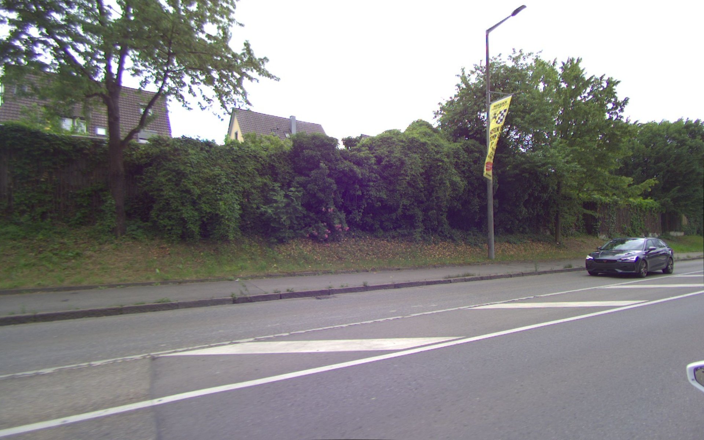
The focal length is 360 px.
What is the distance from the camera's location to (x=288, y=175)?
1443cm

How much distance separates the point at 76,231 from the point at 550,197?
91.0 feet

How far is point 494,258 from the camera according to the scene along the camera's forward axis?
17164mm

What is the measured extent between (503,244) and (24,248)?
2078 cm

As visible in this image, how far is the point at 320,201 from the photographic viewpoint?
1463 centimetres

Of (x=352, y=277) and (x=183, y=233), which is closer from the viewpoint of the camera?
(x=352, y=277)

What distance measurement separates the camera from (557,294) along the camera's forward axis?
8.51m

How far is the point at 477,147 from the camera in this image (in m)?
18.3

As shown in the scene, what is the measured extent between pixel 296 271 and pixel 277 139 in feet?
18.1

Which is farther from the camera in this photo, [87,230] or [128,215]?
[128,215]

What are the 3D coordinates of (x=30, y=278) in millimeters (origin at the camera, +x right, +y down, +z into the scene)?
(-7858, 1313, 8751)

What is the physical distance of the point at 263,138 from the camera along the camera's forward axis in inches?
592

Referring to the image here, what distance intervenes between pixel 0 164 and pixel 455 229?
59.1ft

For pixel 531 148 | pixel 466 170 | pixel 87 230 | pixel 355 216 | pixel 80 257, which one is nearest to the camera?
pixel 80 257

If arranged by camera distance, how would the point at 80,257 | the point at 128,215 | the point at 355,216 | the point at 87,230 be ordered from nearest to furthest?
the point at 80,257, the point at 87,230, the point at 128,215, the point at 355,216

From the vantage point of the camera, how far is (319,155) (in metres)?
14.3

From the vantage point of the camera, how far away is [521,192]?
2046 centimetres

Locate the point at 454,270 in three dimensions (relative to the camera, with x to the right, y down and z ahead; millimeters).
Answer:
(3685, 1694, 13325)

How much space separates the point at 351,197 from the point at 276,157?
3.60 metres

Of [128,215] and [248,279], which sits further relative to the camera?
[128,215]

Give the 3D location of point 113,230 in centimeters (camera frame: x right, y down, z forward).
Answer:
(-759, 24, 1135)

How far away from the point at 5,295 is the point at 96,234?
3.57 metres

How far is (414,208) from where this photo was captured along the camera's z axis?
16.7 meters
